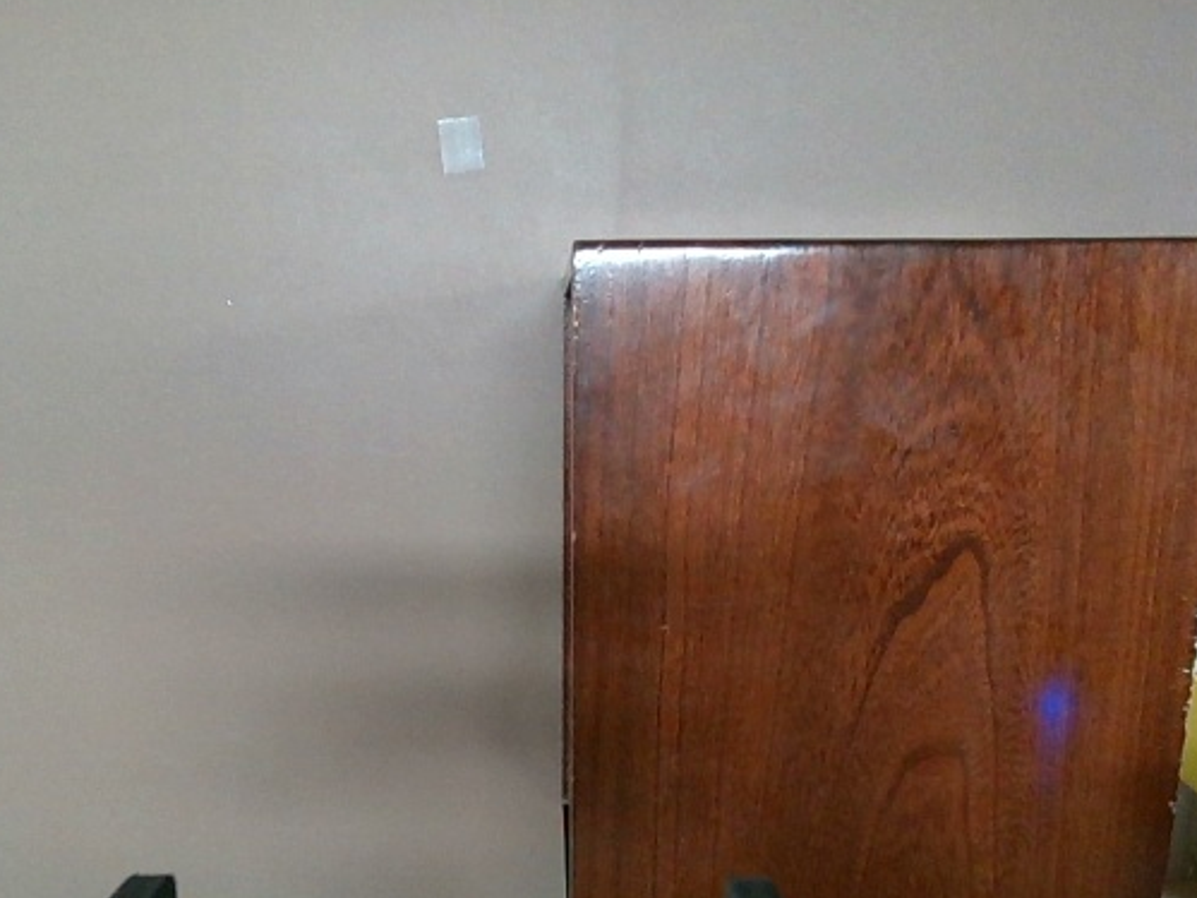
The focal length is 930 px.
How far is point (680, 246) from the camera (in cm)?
34.7
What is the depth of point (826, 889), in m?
0.402
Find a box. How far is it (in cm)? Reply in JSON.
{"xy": [888, 611], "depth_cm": 37.4}
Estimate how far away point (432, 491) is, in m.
0.579
